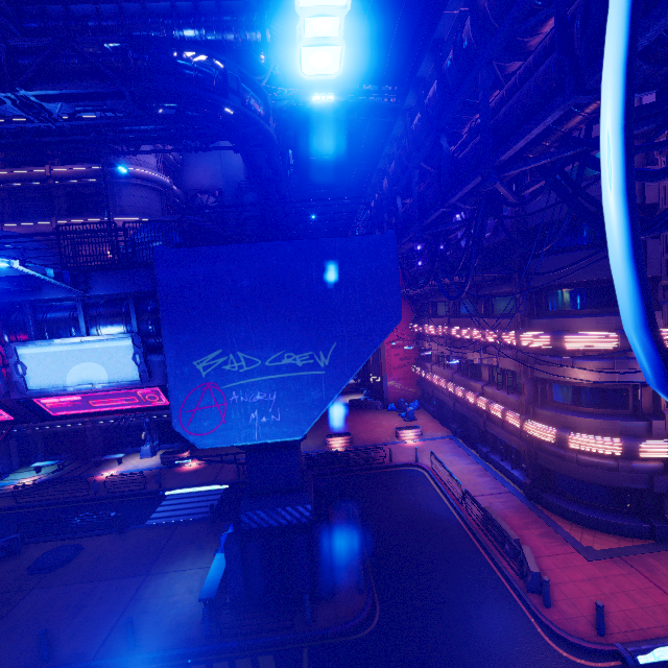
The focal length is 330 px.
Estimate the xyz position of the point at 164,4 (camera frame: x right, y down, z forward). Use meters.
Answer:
(-18.54, -35.99, 36.50)

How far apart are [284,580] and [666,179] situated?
1601cm

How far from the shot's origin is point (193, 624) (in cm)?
1252

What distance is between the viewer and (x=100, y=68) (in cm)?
1384

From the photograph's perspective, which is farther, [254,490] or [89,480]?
[89,480]

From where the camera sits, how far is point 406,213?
14.4 m

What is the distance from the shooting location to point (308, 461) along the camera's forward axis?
24.6m

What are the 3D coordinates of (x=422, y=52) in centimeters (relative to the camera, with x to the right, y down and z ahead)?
(264, -843, 1001)

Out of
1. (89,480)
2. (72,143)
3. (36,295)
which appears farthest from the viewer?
(89,480)

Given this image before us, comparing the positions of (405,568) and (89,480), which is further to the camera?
(89,480)

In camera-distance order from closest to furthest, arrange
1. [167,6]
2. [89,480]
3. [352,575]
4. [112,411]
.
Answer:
[112,411]
[352,575]
[89,480]
[167,6]

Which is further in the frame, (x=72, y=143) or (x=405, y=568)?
(x=72, y=143)

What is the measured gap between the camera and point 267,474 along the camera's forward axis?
44.8 feet

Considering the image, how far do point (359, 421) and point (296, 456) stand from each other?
21.7 meters

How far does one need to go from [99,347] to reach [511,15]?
12376 mm

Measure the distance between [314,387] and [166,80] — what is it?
48.0ft

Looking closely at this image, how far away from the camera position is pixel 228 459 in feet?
90.0

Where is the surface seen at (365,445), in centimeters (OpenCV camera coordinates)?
(268, 936, 2811)

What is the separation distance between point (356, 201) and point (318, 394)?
1666 cm

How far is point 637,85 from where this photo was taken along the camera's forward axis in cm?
481

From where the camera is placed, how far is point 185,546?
17047 mm

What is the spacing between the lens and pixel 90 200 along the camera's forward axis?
32.2 m

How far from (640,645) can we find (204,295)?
57.1ft
